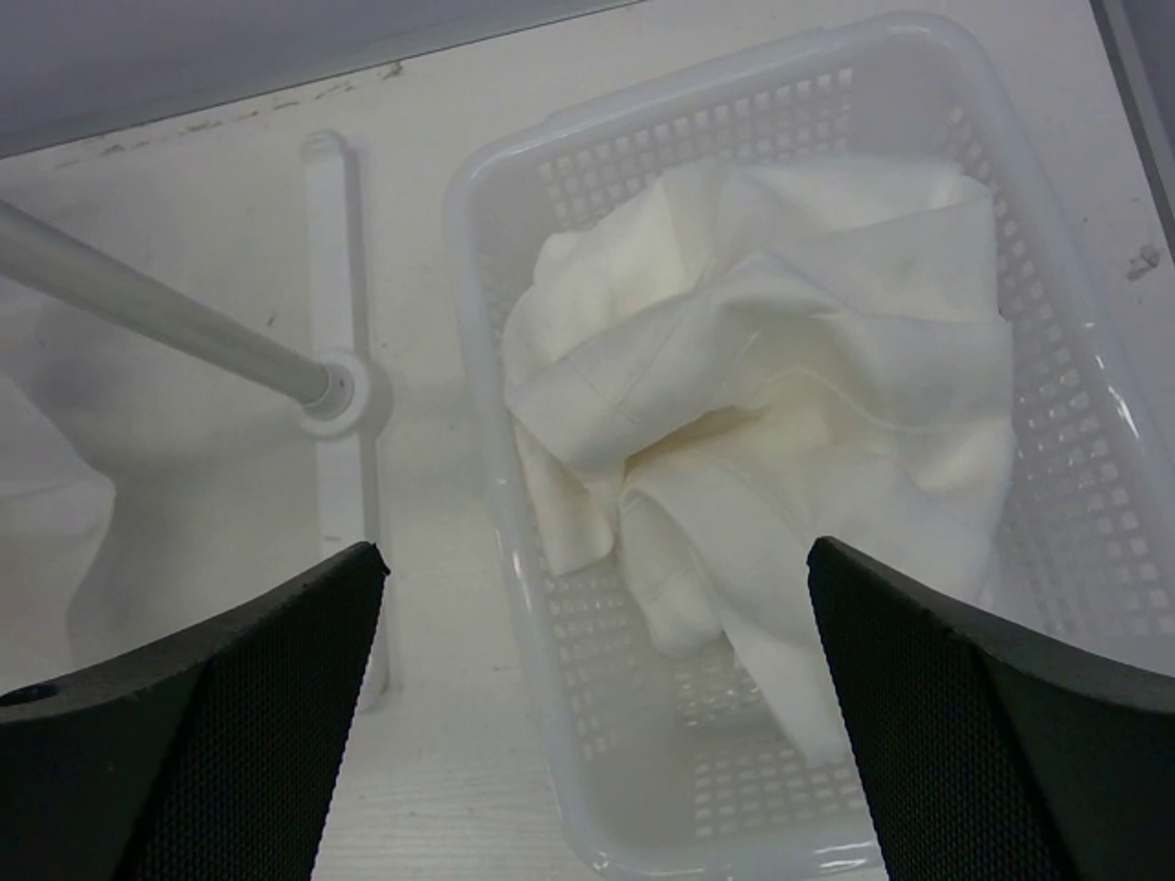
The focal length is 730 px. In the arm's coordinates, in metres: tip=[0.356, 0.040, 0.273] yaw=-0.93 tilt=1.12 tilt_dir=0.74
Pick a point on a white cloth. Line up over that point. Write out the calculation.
White cloth: at (757, 366)
Where the gripper would land: (678, 584)
Gap right in the picture: about 0.037 m
Gap up in the picture: about 0.088 m
Picture right, in the arm's axes = (cos(yaw), sin(yaw)) = (cos(-0.93), sin(-0.93)) = (0.598, -0.802)
Picture up, in the arm's axes = (-sin(yaw), cos(yaw)) = (0.802, 0.598)
Move = gap right * picture right + gap up * picture up = 0.037 * (0.598, -0.802) + 0.088 * (0.802, 0.598) = (0.093, 0.023) m
New position = tip + move = (0.356, 0.040) + (0.093, 0.023) = (0.449, 0.063) m
Length of the move = sqrt(0.093^2 + 0.023^2) = 0.096 m
Lined up to begin with (within 0.02 m)? 0.096 >= 0.02, so no
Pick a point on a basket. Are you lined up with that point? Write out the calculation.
Basket: at (680, 779)
Where the gripper would land: (678, 584)
Gap right in the picture: about -0.006 m
Gap up in the picture: about -0.088 m
Picture right, in the arm's axes = (cos(yaw), sin(yaw)) = (cos(-0.93), sin(-0.93)) = (0.598, -0.802)
Picture up, in the arm's axes = (-sin(yaw), cos(yaw)) = (0.802, 0.598)
Move = gap right * picture right + gap up * picture up = -0.006 * (0.598, -0.802) + (-0.088) * (0.802, 0.598) = (-0.074, -0.048) m
New position = tip + move = (0.356, 0.040) + (-0.074, -0.048) = (0.282, -0.008) m
Length of the move = sqrt((-0.074)^2 + (-0.048)^2) = 0.088 m
Lined up (within 0.02 m)? 0.088 >= 0.02, so no
